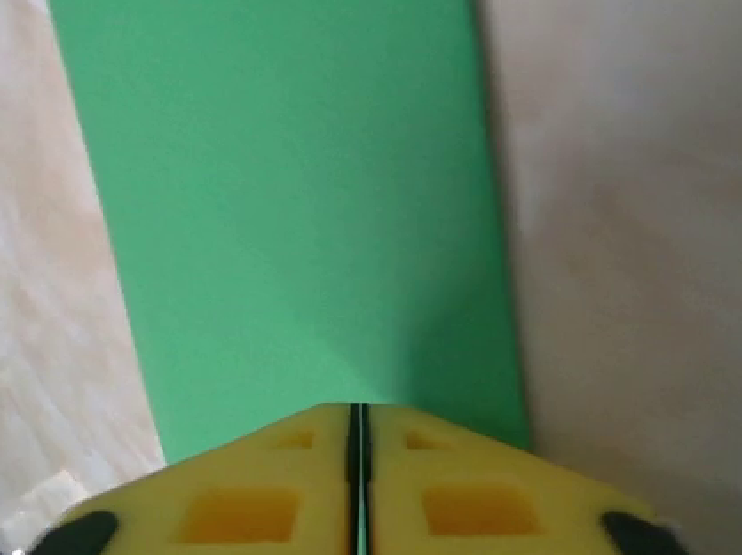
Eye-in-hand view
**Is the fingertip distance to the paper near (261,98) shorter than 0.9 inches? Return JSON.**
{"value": false}

